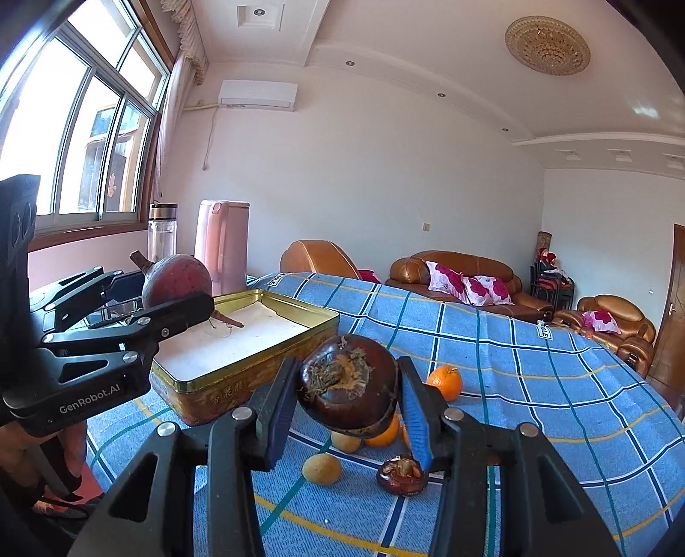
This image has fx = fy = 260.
farther one between the tin @ x=253, y=343 and the surface at x=320, y=165:
surface at x=320, y=165
range the tin @ x=253, y=343 to the dark brown mangosteen @ x=349, y=390 (cm):
32
the surface at x=411, y=157 depth from viewpoint (cm):
268
distance from camera to the surface at x=272, y=362 (cm):
28
measured depth of the surface at x=399, y=228 (cm):
287
farthest of the small brown fruit @ x=403, y=474 and the dark brown mangosteen @ x=349, y=390:
small brown fruit
distance from camera to the surface at x=491, y=97 (cm):
211
the surface at x=432, y=162/the surface at x=343, y=385 closer to camera:
surface at x=343, y=385
